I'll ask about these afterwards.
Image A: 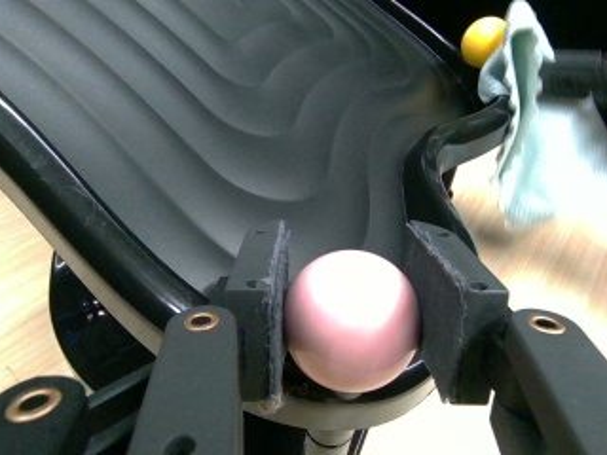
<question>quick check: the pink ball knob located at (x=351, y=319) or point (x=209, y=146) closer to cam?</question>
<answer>pink ball knob located at (x=351, y=319)</answer>
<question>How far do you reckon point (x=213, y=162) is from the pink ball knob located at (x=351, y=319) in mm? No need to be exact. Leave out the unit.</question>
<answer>79</answer>
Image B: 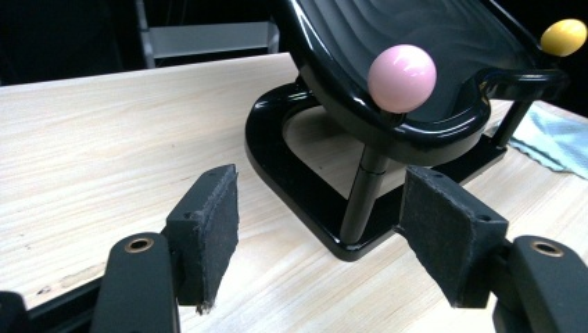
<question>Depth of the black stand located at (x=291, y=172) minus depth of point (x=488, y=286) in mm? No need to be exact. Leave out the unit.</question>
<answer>199</answer>
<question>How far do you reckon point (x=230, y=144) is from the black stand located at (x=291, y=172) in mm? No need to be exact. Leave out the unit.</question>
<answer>81</answer>
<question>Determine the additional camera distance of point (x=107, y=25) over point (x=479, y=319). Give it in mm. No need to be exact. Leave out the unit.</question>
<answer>979</answer>
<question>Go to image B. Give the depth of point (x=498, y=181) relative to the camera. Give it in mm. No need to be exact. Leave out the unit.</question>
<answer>315</answer>
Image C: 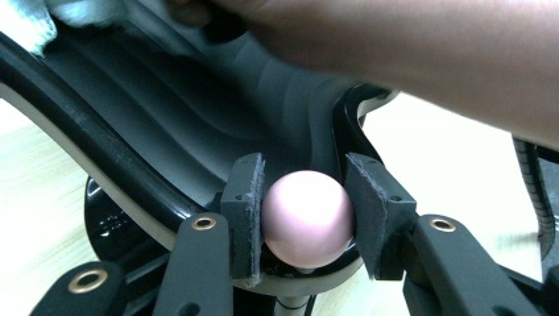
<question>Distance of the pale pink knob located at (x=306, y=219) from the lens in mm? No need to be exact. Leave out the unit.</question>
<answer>82</answer>
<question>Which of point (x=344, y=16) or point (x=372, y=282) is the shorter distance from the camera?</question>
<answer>point (x=344, y=16)</answer>
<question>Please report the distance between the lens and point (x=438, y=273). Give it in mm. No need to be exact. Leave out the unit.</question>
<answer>55</answer>
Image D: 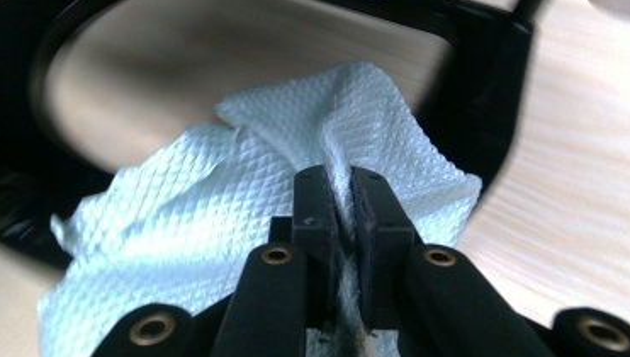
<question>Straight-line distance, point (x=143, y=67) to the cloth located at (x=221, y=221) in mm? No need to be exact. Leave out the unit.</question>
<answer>125</answer>
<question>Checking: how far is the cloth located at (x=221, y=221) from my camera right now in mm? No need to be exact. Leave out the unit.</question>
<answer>97</answer>
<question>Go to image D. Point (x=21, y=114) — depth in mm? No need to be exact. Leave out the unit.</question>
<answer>153</answer>
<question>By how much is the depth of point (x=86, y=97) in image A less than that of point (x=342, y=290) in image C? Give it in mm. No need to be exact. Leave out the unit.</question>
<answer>94</answer>
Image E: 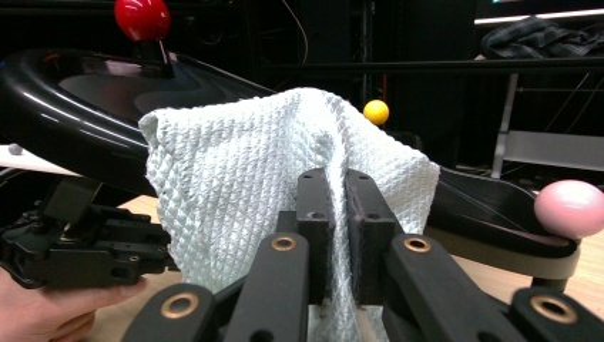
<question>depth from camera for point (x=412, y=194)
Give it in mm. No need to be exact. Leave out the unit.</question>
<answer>109</answer>
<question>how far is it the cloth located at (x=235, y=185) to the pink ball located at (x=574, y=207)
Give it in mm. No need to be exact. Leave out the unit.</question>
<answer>170</answer>
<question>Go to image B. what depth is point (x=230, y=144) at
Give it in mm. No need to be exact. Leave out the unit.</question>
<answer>312</answer>
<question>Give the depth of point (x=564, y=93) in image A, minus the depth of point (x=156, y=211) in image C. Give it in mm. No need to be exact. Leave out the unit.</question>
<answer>153</answer>
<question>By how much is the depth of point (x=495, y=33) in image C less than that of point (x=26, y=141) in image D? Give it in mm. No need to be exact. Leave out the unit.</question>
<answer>49</answer>
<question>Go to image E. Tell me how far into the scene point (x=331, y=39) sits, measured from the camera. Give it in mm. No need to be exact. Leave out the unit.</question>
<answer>1283</answer>
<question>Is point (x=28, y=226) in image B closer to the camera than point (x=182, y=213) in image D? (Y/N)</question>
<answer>N</answer>
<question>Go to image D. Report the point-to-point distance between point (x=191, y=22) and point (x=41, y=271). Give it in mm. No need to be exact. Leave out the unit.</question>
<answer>157</answer>
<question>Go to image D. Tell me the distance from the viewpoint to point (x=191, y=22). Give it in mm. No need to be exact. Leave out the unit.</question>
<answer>209</answer>
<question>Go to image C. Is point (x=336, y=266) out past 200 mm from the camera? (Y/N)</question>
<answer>N</answer>
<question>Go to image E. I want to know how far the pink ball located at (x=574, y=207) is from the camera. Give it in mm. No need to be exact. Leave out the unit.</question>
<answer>156</answer>
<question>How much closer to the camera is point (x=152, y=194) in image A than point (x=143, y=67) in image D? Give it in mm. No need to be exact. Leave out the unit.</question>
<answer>69</answer>
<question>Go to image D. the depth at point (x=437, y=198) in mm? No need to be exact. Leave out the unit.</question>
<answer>109</answer>
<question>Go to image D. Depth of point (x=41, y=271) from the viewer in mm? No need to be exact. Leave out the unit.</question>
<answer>106</answer>
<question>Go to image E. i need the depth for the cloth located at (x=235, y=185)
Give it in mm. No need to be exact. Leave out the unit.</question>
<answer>97</answer>
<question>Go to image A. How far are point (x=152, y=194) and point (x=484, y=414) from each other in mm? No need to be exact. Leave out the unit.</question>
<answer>200</answer>
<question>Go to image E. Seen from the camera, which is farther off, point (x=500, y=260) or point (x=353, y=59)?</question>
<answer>point (x=353, y=59)</answer>
